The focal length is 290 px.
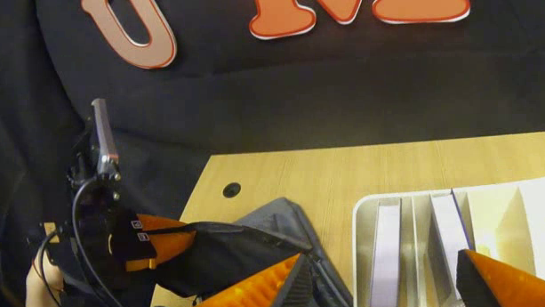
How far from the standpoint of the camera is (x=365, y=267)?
0.381 meters

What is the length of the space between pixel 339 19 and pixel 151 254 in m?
0.465

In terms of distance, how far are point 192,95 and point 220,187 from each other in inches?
12.67

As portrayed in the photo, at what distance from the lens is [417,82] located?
0.480 m

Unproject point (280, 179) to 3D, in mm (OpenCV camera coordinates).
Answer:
(20, 77, 760)

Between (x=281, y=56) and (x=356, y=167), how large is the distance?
1.155 feet

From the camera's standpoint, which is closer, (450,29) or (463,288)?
(463,288)

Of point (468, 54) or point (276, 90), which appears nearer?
point (468, 54)

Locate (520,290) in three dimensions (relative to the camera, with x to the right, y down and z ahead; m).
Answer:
(0.091, 0.067, 0.069)

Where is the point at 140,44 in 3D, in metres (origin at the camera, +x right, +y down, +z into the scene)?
(-0.313, -0.253, 0.540)

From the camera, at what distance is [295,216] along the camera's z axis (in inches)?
22.78

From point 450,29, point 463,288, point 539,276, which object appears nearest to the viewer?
point 463,288

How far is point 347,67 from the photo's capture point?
0.497m

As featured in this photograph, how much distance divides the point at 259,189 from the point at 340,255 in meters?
0.318

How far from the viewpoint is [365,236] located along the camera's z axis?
0.412 meters

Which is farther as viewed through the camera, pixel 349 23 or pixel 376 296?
pixel 349 23

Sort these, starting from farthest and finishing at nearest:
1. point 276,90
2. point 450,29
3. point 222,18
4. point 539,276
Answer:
point 276,90 → point 222,18 → point 450,29 → point 539,276

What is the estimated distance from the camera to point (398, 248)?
0.278 m

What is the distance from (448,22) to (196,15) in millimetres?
437

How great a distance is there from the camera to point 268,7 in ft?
1.357

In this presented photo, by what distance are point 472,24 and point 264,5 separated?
0.345 m

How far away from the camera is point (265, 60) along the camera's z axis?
0.523 metres

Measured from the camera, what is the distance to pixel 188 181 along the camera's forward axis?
2.972 feet
